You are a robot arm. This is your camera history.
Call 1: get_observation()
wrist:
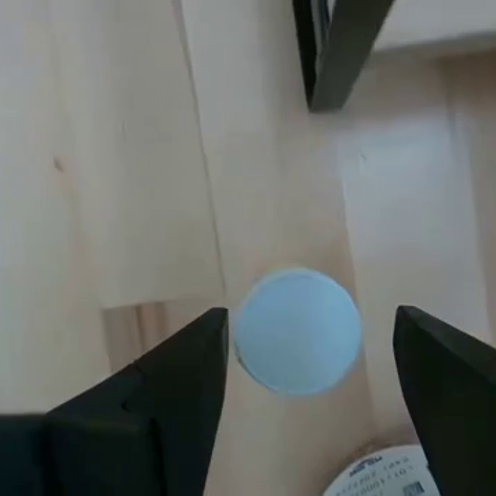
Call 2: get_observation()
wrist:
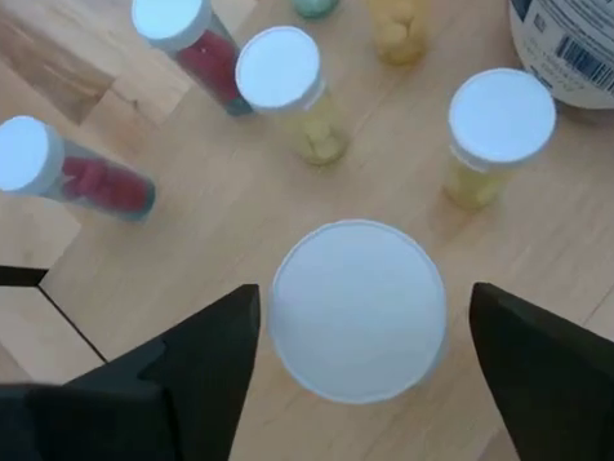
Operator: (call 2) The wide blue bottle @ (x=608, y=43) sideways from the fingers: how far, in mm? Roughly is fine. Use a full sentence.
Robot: Centering the tool tip on the wide blue bottle @ (x=608, y=43) calls for a sideways translation of 79 millimeters right.
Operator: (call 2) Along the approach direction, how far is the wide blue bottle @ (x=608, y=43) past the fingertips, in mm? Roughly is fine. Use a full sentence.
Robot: Along the gripper's pointing direction, the wide blue bottle @ (x=608, y=43) lies ahead of the fingertips by 51 millimeters.
